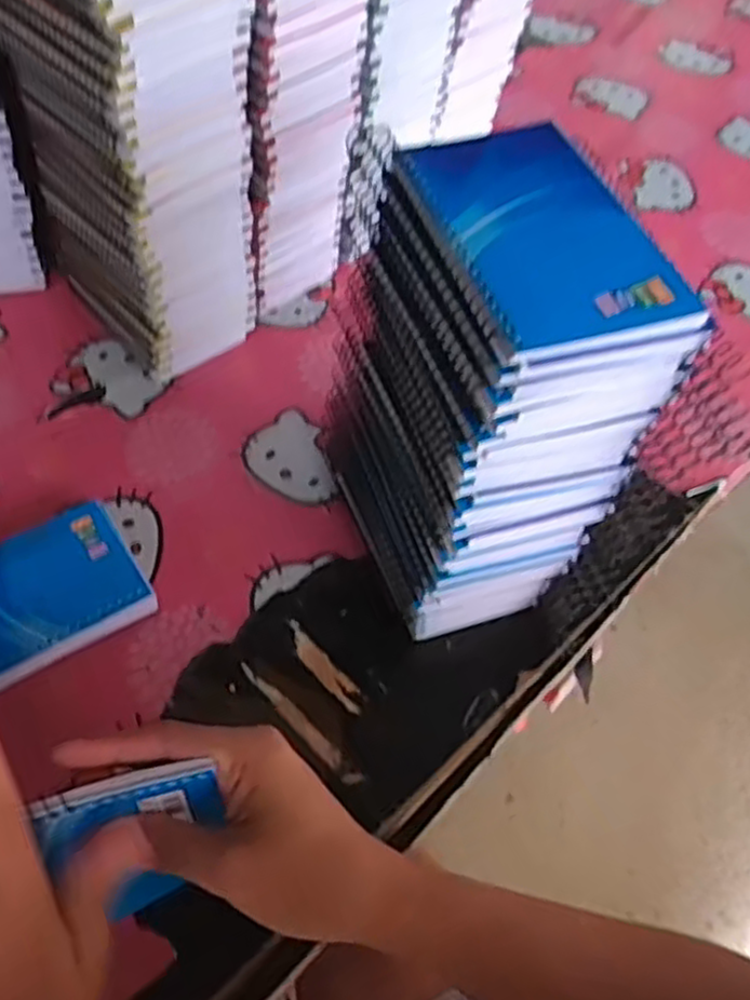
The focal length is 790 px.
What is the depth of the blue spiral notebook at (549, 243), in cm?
32.6
